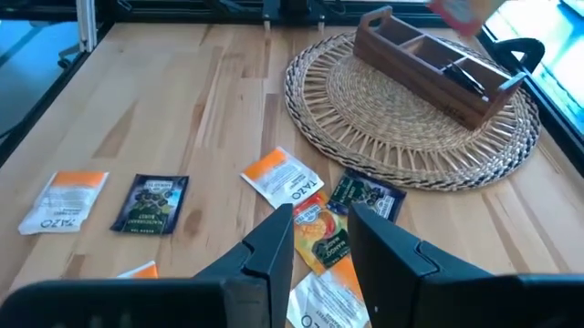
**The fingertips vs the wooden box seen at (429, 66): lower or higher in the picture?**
lower

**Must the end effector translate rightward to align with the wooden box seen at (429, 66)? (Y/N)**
Y

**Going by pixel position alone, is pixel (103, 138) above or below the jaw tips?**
above

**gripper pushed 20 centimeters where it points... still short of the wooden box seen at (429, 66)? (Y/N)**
Y

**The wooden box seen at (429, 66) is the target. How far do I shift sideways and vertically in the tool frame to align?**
right 17.5 centimeters and up 4.1 centimeters

